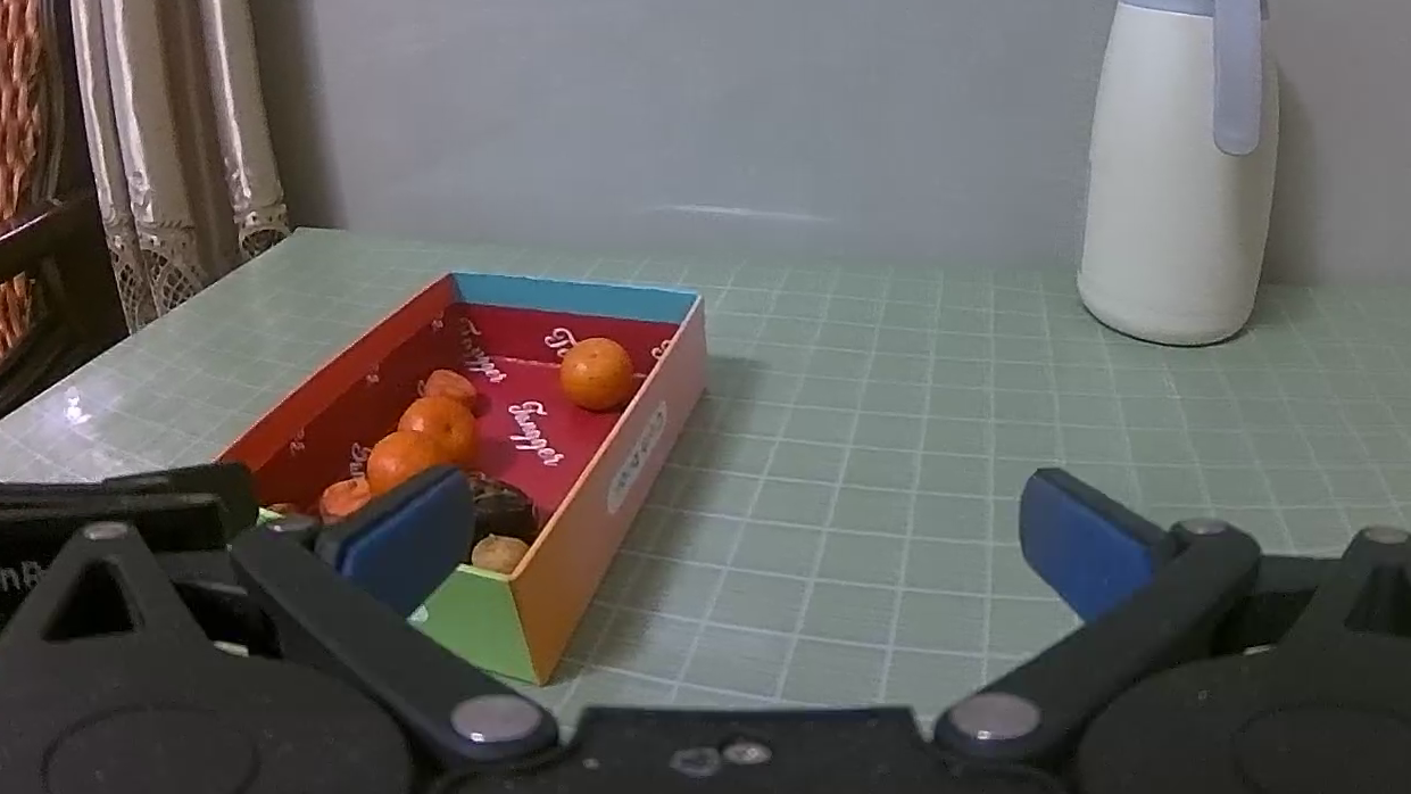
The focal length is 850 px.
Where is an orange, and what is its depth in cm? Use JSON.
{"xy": [595, 372], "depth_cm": 44.1}
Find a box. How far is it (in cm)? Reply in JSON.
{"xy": [487, 320], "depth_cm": 49.9}
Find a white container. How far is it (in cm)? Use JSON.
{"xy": [1188, 105], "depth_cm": 43.1}
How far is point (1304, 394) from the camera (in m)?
0.425
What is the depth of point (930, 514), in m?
0.367
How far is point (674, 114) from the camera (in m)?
0.661
